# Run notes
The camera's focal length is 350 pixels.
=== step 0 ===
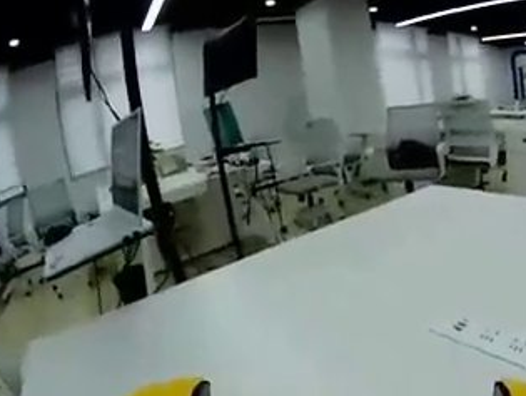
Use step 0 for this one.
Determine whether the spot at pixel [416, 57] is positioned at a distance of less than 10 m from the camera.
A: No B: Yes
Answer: B
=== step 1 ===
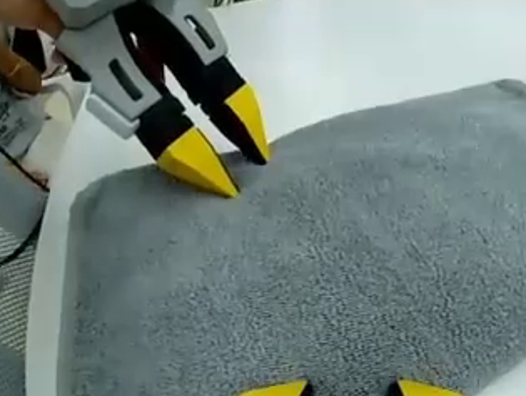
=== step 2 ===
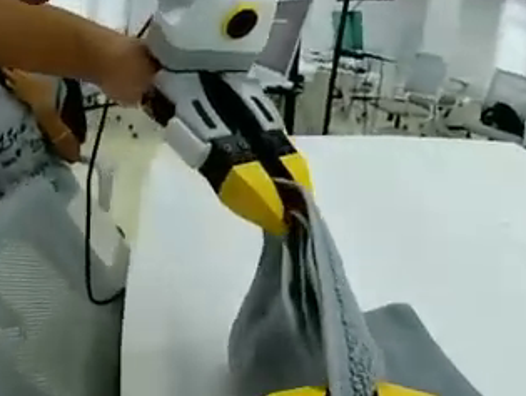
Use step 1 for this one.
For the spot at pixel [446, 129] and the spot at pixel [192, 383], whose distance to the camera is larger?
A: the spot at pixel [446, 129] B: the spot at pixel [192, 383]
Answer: A
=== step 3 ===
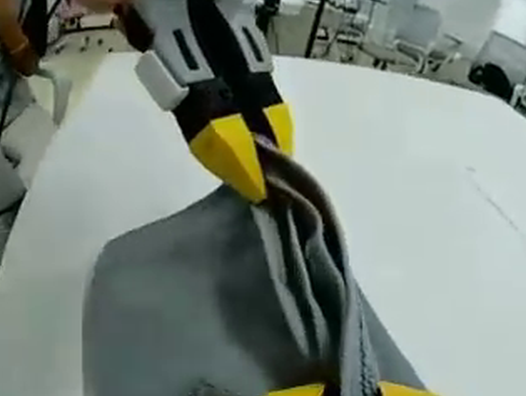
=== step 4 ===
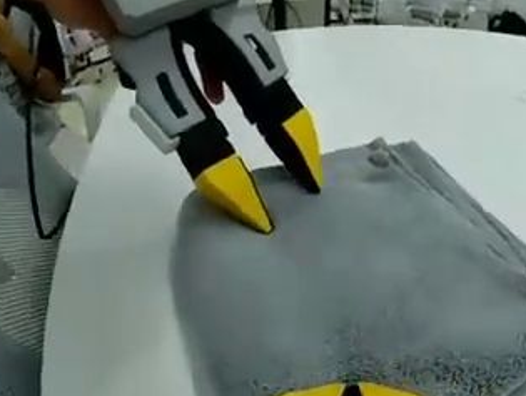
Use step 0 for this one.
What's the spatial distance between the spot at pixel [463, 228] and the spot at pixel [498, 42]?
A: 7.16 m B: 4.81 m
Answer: A
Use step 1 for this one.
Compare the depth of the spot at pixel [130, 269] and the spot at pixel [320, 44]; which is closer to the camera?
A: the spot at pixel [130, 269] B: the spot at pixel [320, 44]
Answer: A
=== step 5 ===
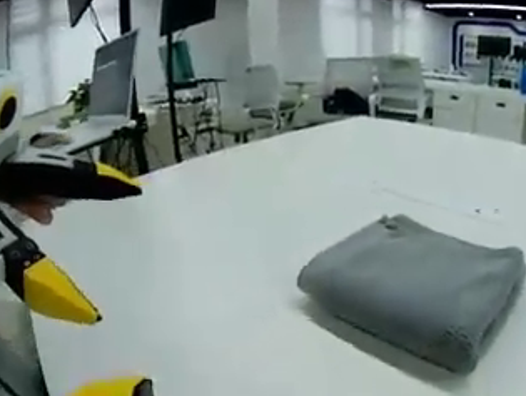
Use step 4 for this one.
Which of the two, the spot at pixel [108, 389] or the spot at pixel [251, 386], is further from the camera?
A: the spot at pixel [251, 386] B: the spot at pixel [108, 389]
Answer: B
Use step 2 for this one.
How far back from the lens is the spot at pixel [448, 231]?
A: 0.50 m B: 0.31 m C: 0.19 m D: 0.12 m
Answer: A
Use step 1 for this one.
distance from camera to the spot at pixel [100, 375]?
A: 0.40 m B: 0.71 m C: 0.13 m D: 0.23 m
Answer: C
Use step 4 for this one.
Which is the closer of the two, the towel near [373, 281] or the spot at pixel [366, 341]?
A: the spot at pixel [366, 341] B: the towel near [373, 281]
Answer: A
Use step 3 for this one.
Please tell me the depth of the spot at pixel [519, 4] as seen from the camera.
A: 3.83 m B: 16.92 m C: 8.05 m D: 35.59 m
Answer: A
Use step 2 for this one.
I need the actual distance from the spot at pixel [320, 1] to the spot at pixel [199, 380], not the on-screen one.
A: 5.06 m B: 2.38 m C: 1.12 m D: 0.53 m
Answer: A
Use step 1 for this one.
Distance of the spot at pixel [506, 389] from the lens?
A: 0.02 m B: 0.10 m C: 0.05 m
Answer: B
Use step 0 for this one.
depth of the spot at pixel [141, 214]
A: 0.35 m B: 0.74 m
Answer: B
